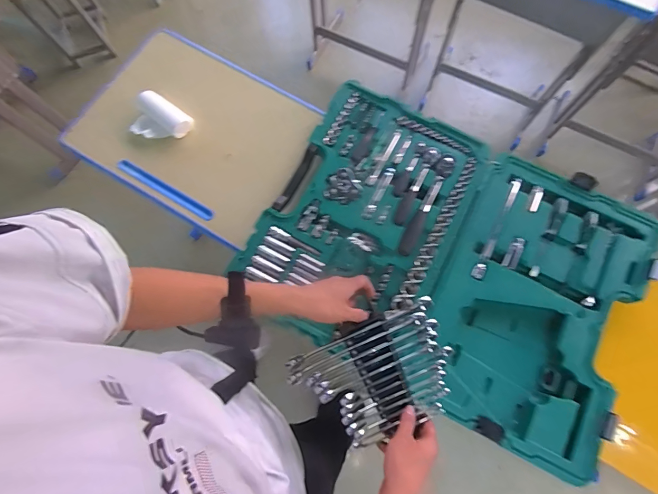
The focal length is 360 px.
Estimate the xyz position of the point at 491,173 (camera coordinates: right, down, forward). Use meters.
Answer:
(0.355, -0.159, 0.758)

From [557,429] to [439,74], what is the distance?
59.14 inches

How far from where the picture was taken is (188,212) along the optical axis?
82.3cm

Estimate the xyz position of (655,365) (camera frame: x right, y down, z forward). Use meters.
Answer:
(0.864, 0.313, 0.899)

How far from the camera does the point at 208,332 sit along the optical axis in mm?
494

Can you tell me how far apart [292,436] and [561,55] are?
1.950 metres

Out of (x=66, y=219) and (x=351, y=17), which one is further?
(x=351, y=17)

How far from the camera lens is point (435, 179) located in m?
0.757

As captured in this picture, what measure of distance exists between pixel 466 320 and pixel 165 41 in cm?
100.6

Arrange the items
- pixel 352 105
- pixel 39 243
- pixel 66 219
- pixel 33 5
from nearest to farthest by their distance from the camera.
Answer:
pixel 39 243, pixel 66 219, pixel 352 105, pixel 33 5

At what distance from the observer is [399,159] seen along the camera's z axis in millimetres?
772

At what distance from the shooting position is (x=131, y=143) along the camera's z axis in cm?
85.5

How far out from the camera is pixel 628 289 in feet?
2.192

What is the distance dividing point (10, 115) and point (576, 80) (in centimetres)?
228.7

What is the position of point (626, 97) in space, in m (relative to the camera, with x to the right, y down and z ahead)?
(1.494, -0.748, 1.700)

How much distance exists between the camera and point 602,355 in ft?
3.290

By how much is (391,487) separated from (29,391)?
0.386m

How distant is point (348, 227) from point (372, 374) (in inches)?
12.15

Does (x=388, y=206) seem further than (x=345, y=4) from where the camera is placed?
No

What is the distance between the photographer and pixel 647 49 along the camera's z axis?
1.083 m

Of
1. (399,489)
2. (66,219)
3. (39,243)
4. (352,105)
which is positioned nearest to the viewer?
(39,243)

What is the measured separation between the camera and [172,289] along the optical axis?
1.472 ft

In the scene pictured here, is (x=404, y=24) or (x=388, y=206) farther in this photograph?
(x=404, y=24)
